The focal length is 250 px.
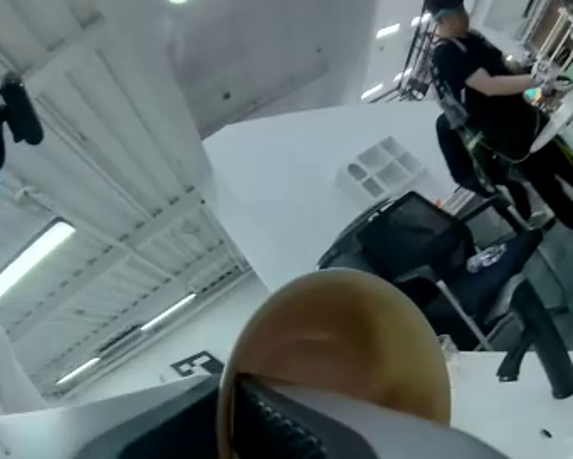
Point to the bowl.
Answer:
[360, 335]

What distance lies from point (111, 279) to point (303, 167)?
3.089 meters

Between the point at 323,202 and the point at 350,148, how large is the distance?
3.190 feet

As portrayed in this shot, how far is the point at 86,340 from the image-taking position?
3641 mm

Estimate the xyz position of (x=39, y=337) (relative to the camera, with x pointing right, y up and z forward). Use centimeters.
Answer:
(-380.8, -167.1, 259.9)

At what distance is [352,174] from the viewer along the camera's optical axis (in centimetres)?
317.2

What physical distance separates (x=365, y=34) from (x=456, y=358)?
864.4 cm

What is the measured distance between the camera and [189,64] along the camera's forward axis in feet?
14.208

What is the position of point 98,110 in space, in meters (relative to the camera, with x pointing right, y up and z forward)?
(-1.316, 0.911, 1.449)

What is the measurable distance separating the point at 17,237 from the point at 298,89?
7.322 m

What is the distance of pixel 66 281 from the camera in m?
2.354

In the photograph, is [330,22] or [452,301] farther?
[330,22]

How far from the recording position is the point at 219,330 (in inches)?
196.22

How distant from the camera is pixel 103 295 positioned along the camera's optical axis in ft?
10.229

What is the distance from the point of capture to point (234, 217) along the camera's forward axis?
224.2 centimetres

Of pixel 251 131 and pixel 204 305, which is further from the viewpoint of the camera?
pixel 204 305

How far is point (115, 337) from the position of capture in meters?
4.005

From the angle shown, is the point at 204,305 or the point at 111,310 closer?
the point at 111,310
